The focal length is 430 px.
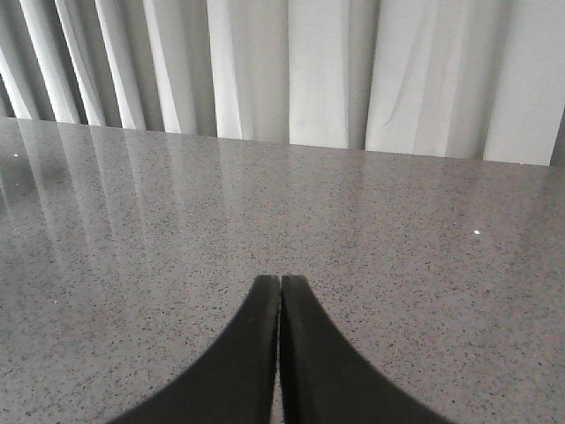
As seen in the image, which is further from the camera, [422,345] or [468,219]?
[468,219]

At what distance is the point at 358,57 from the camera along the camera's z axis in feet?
2.234

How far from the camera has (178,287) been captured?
45.2 centimetres

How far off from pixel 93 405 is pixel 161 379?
53 mm

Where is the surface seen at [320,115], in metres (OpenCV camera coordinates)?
(0.069, -0.145, 0.730)

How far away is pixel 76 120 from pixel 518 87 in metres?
0.783

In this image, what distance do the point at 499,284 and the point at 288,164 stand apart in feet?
1.166

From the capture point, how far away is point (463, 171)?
0.666 m

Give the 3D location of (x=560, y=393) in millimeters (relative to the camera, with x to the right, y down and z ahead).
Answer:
(218, 149, 339)

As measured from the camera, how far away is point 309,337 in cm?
8.2

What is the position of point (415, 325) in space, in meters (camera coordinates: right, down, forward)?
(0.125, 0.114, 0.403)

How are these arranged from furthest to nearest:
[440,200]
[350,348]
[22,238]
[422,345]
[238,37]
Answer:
[238,37]
[440,200]
[22,238]
[422,345]
[350,348]

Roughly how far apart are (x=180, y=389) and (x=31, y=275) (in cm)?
48.2

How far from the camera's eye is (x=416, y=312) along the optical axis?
1.369 ft

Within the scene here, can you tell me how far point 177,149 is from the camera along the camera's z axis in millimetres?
752

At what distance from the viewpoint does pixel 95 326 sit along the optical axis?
408 mm

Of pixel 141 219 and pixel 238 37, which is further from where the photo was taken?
pixel 238 37

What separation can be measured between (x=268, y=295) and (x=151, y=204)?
0.526 meters

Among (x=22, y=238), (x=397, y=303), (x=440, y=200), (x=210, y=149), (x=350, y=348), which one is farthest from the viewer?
(x=210, y=149)

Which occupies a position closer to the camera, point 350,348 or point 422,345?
point 350,348

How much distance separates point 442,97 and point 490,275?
0.318m

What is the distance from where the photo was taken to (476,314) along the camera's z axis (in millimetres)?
413

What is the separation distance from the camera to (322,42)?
66.8cm
